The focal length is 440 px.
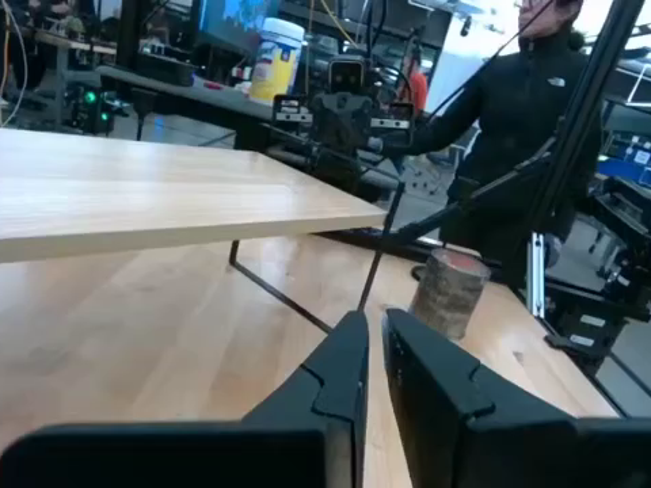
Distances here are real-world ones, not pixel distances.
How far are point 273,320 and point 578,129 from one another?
59.2 centimetres

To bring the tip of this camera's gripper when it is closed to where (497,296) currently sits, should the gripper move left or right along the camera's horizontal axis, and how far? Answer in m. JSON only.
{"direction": "right", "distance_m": 0.275}

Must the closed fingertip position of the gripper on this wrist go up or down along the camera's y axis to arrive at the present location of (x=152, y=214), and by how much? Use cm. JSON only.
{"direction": "up", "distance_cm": 3.7}

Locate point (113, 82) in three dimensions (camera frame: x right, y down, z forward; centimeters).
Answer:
(-51.7, -39.5, 107.3)

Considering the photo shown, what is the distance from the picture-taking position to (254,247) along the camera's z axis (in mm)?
635

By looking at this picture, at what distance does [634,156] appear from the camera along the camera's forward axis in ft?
13.709

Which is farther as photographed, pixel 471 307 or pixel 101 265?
pixel 471 307

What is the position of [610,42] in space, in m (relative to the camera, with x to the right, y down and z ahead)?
(0.433, -0.305, 0.656)

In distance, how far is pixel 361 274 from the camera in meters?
0.648

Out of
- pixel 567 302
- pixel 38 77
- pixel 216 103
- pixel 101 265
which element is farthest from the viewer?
pixel 38 77

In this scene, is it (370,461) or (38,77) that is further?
(38,77)

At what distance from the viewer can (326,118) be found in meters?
0.545

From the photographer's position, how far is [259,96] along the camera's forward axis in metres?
1.202

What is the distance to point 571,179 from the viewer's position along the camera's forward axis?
2.598ft

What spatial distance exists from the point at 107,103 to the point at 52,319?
0.951 meters

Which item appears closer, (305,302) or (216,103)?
(305,302)

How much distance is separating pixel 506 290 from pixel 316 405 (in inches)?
30.75

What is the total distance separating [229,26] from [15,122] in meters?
4.014

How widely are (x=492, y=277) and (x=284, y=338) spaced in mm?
505

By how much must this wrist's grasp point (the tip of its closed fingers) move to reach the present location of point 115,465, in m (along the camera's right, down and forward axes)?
(-0.029, -0.002, -0.074)

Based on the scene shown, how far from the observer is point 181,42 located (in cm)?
113.7

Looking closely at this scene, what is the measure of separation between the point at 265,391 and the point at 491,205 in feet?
2.043

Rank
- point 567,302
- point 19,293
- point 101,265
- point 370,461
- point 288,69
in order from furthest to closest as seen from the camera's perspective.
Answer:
point 288,69 > point 567,302 > point 101,265 > point 19,293 > point 370,461

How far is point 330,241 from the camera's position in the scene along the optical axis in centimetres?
75.4

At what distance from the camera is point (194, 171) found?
14.41 inches

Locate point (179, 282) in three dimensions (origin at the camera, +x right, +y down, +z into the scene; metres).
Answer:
(-0.161, 0.043, 0.485)

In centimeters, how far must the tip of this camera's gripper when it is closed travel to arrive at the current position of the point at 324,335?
36.2
